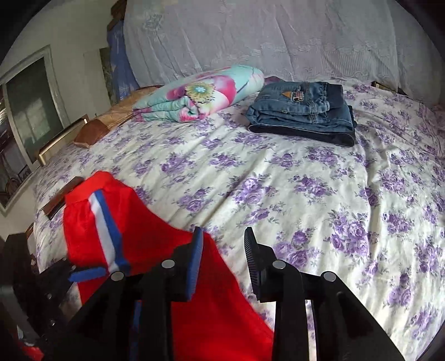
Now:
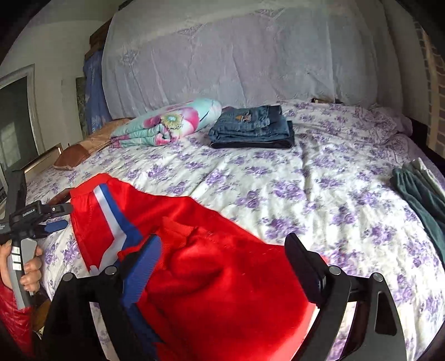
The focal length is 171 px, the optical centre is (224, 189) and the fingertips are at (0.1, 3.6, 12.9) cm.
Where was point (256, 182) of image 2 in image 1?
[308, 213]
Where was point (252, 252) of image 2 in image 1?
out of view
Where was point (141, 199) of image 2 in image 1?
[143, 220]
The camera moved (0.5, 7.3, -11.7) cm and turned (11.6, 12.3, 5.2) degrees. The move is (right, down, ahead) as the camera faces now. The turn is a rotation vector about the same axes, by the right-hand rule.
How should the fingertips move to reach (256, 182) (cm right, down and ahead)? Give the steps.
Same point in image 1: (308, 213)
Lens distortion: small
With the camera's turn undone = (308, 213) rotated by (-11.6, -12.3, -5.2) degrees = (272, 240)
Disparity in y = 240 - 182 = 58 px
Pixels from centre = 240 - 189 = 51 px
Depth = (focal length · move down - pixels from centre · move ahead) / disparity = (171 · 7.3 - 51 · (-11.7)) / 58 = (1248.3 - (-596.7)) / 58 = 1845 / 58 = 31.8 cm
Right of the camera = (x - centre x) · depth / focal length = (256 - 224) · 31.8 / 171 = 6.0 cm
Down from the camera = (y - centre y) · depth / focal length = (182 - 189) · 31.8 / 171 = -1.3 cm
From the fingertips = (right, down, depth) - fingertips = (6.0, -1.3, 31.8) - (0.1, 3.6, 12.9) = (5.9, -4.9, 18.9) cm
Between the fingers? no
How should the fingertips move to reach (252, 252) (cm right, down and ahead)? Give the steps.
Same point in image 1: out of view, so can't triangulate
Depth ≈ 16.1 cm
Right of the camera ≈ 2.8 cm
Down from the camera ≈ 6.3 cm
From the fingertips = (right, down, depth) - fingertips = (2.8, 6.3, 16.1) - (0.1, 3.6, 12.9) = (2.7, 2.7, 3.2) cm
Between the fingers? no
